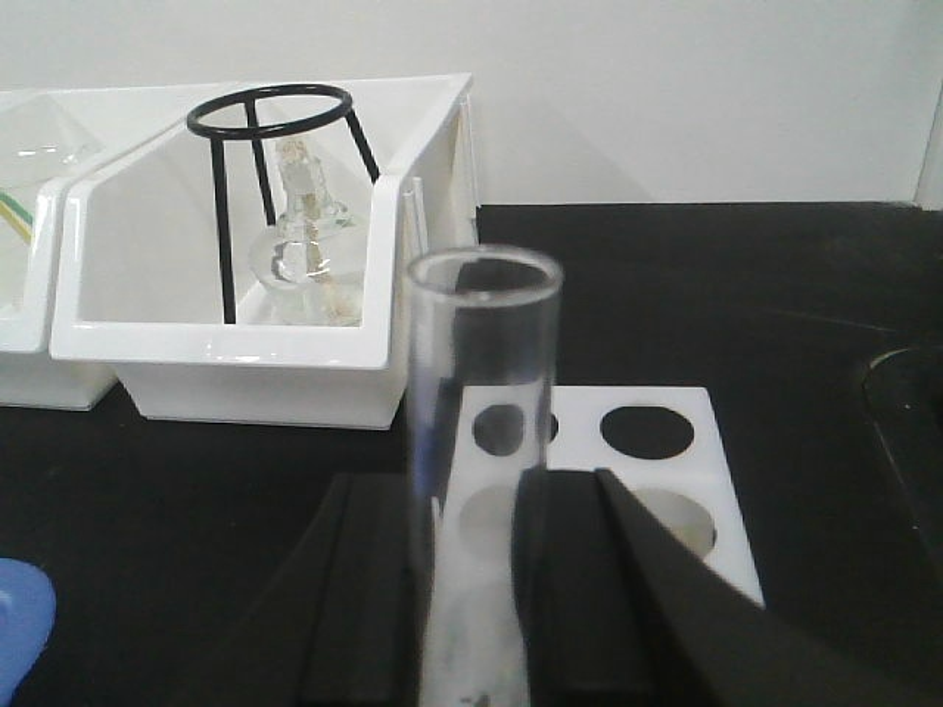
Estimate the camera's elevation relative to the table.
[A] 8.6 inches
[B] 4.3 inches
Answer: [A]
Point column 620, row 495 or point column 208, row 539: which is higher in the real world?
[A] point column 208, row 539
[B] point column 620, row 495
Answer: [B]
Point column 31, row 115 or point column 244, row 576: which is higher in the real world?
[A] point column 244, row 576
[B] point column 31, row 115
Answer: [B]
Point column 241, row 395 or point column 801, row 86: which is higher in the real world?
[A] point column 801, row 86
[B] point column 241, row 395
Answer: [A]
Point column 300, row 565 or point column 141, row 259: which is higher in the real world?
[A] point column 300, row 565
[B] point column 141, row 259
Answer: [A]
